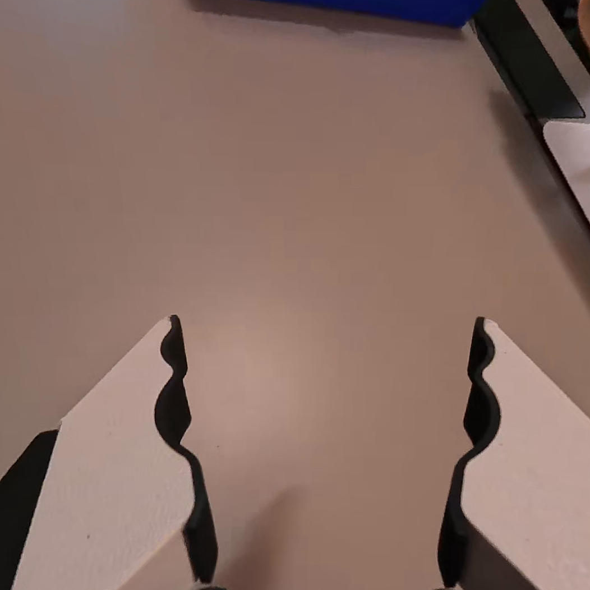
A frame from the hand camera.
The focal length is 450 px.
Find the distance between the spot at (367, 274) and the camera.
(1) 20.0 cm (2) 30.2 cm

2

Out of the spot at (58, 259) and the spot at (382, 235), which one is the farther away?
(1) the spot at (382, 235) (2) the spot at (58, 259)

1

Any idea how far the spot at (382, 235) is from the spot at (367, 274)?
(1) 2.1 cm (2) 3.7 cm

2

